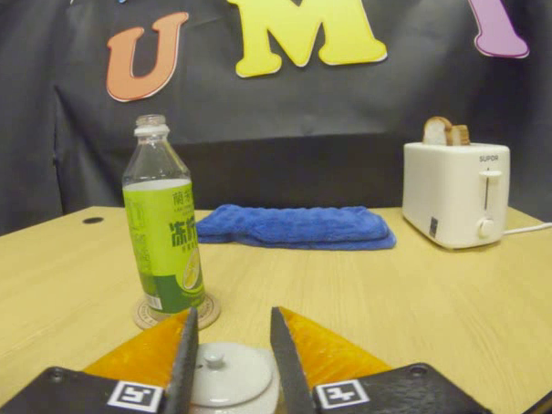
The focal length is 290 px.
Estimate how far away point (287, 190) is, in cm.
63.5
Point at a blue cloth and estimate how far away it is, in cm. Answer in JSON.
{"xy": [322, 228], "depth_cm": 43.8}
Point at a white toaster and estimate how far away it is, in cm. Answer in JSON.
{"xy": [455, 187], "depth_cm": 30.3}
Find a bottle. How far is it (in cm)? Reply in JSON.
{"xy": [155, 181], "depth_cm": 22.0}
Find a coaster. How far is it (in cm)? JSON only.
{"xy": [147, 317], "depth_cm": 24.3}
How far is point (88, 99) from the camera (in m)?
0.88
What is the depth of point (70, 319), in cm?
23.4
